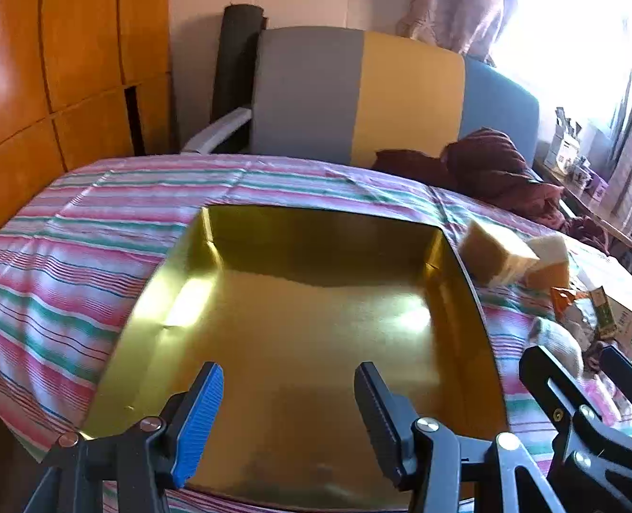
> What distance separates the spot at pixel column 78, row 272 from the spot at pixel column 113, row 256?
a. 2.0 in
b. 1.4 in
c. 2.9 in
a
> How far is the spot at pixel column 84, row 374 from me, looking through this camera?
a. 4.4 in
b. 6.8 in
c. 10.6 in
b
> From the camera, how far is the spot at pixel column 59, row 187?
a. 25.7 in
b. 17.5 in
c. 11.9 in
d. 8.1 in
b
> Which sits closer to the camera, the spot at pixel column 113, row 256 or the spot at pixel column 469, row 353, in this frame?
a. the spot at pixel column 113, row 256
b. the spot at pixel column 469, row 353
b
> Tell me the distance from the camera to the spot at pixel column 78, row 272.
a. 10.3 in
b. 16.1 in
a
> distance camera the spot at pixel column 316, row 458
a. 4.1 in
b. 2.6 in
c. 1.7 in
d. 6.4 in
d
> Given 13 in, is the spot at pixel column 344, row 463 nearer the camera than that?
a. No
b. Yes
b
